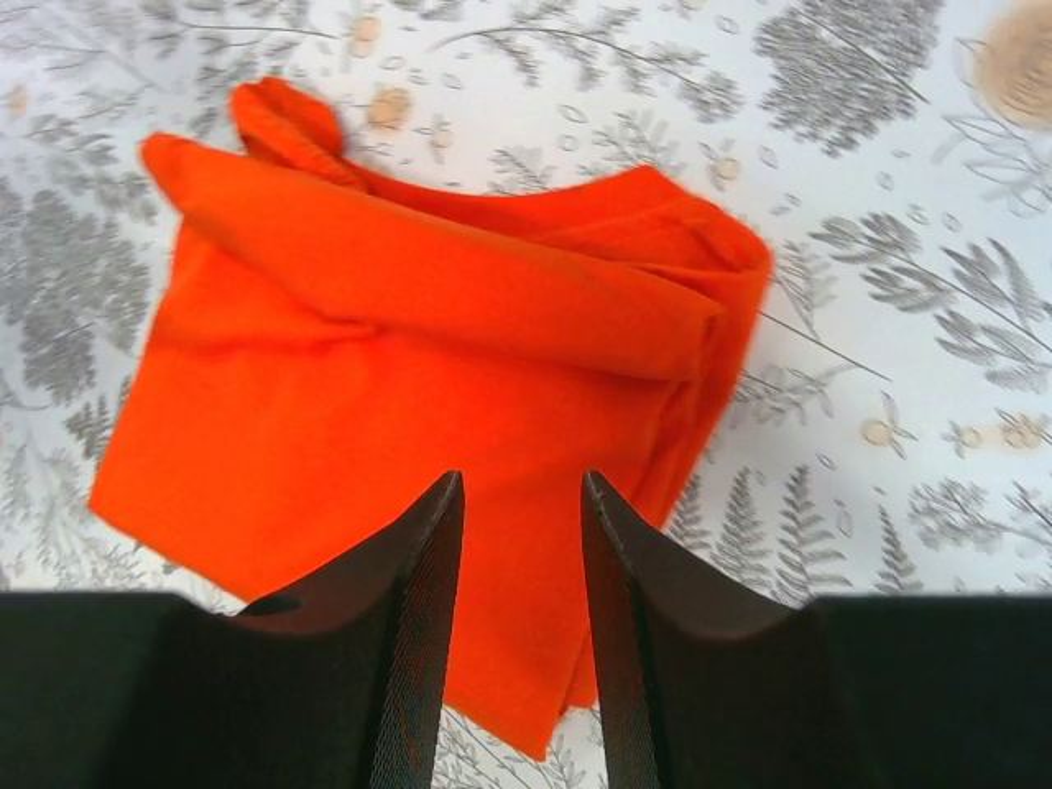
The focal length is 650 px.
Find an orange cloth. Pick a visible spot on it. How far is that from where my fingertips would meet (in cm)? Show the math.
Where the fingertips would meet: at (520, 485), depth ≈ 14.9 cm
Orange cloth: at (367, 332), depth ≈ 24.6 cm
Ahead = object depth - fingertip depth = 24.6 - 14.9 = 9.7 cm
Right of the fingertips ≈ -5.9 cm
Down from the fingertips ≈ -4.5 cm
Total distance = √(ahead² + right² + down²) = √(9.7² + (-5.9)² + (-4.5)²) = 12.2 cm
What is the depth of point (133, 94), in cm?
32.5
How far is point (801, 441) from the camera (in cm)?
22.8
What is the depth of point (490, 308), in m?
0.211
